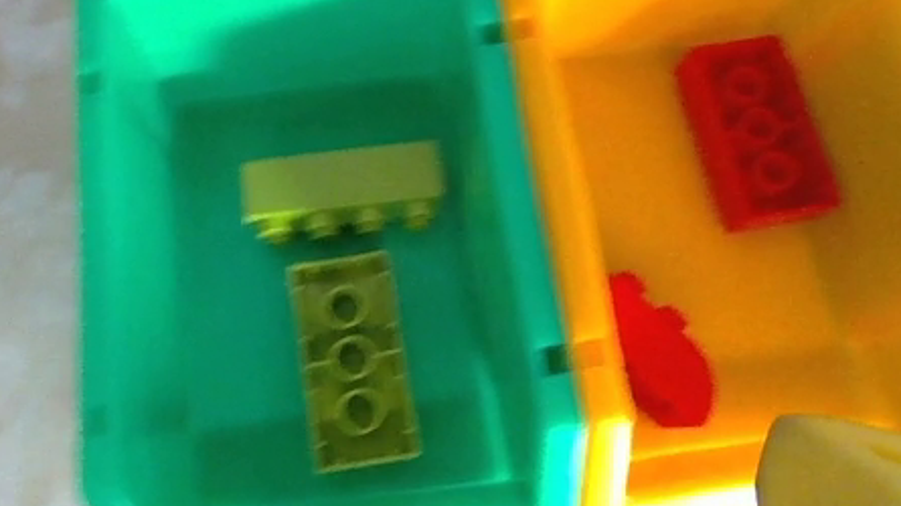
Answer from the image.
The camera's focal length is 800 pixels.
what's the camera-frame offset from the yellow-green lego @ <341, 296> to the red lego @ <760, 144> (left/right, up/down, forward/back)? Answer: 14.1 cm right, 4.9 cm up and 0.9 cm forward
In this photo, which way must the orange bin @ <871, 312> travel vertically to reach the red lego @ <760, 144>: up or down? Answer: up
Based on this photo, does the orange bin @ <871, 312> appear left of the end effector? (Y/N) Answer: N
After a forward step of 10 cm, would the gripper's fingertips sit beyond the orange bin @ <871, 312>? (Y/N) Answer: N
